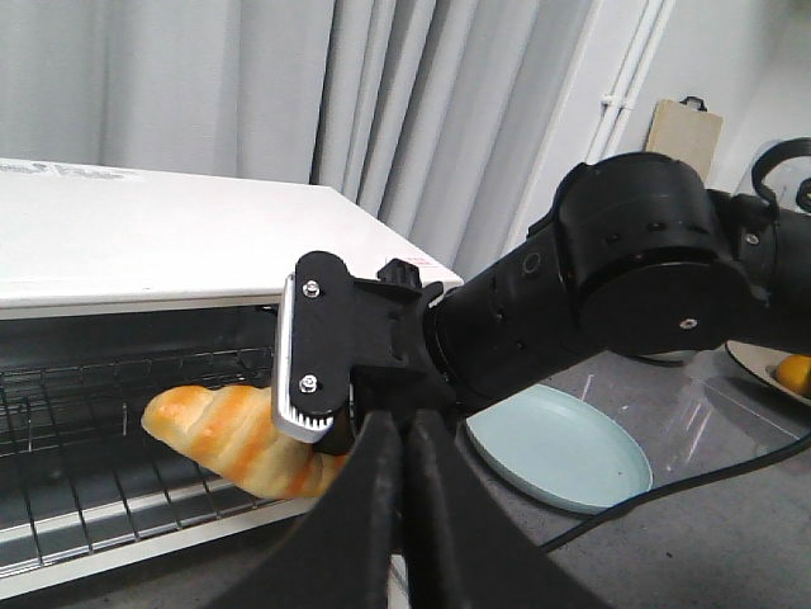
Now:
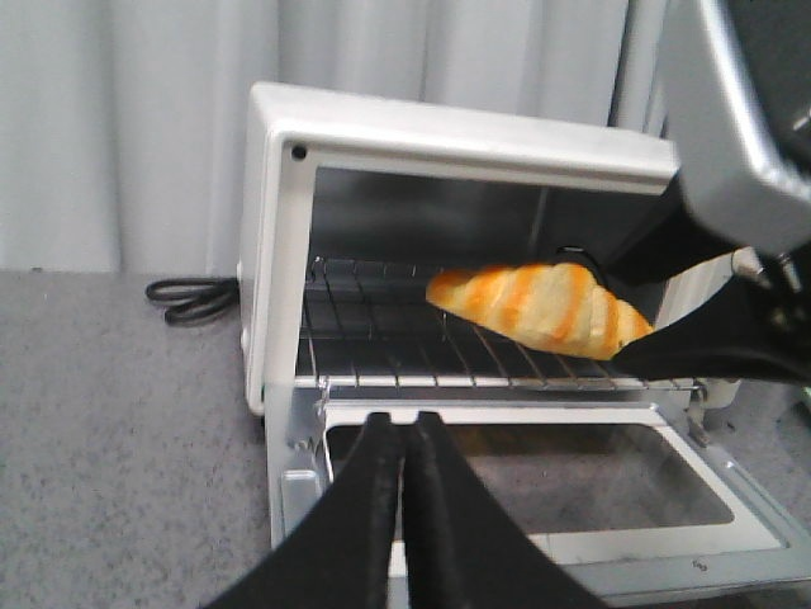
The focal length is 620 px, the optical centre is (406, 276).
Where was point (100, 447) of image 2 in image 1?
out of view
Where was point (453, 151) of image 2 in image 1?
[114, 301]
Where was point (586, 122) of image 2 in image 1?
[293, 175]
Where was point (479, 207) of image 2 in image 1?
hidden
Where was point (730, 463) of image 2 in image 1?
hidden
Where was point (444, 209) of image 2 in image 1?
hidden
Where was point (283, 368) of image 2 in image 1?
out of view
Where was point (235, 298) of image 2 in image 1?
out of view
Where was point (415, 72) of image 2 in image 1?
[97, 122]
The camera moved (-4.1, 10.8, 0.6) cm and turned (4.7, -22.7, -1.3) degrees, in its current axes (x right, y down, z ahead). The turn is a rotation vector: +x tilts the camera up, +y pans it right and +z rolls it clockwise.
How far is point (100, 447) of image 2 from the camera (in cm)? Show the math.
Same point in image 1: out of view, so can't triangulate
Depth by eye ≈ 38.9 cm
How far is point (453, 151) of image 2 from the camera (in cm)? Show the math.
Same point in image 1: (114, 301)
Lens distortion: small
With the camera's turn undone = (114, 301) rotated by (-4.7, 22.7, 1.3) degrees = (377, 345)
Parallax in y = 345 − 151 = 194 px
Pixels from centre = 345 − 276 = 69 px
Depth = (focal length × move down − pixels from centre × move ahead) / parallax = (620 × 10.8 − 69 × 0.6) / 194 = (6696 − 41.4) / 194 = 6654.6 / 194 = 34.3 cm
